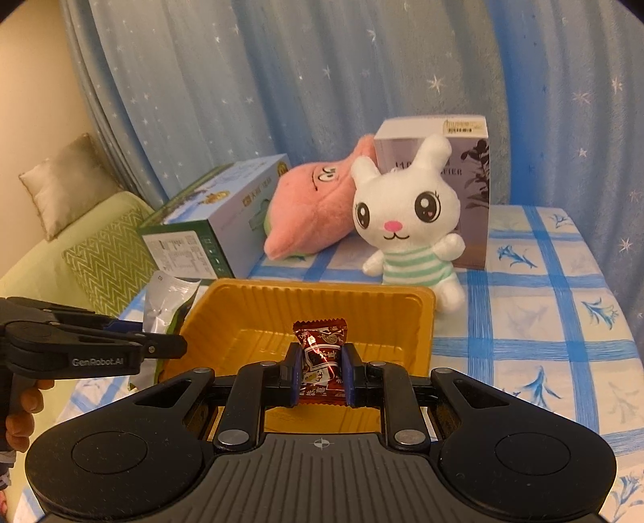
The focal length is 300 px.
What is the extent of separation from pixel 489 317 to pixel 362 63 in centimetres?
51.7

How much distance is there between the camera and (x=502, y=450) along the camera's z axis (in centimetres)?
4.7

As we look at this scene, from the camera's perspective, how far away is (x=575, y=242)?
34.6cm

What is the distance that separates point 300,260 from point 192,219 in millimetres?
181

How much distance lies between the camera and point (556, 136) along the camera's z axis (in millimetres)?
360

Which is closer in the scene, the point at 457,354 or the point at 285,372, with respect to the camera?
the point at 285,372

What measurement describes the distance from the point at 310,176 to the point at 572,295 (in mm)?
403

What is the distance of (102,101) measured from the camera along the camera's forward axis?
89.4cm

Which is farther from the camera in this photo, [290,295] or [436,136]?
[290,295]

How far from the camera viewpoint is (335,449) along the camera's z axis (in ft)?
0.176

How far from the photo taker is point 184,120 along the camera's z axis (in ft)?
2.723

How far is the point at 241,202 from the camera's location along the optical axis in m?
0.458

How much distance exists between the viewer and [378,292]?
292 mm

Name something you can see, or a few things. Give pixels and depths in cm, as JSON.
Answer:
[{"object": "dark red candy", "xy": [322, 350], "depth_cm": 13.8}]

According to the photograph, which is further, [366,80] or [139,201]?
[139,201]

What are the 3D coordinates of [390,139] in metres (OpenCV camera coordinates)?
(0.079, -0.158, 0.311)

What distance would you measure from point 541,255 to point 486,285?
11.8 centimetres

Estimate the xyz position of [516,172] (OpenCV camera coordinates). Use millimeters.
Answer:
(359, -195, 443)
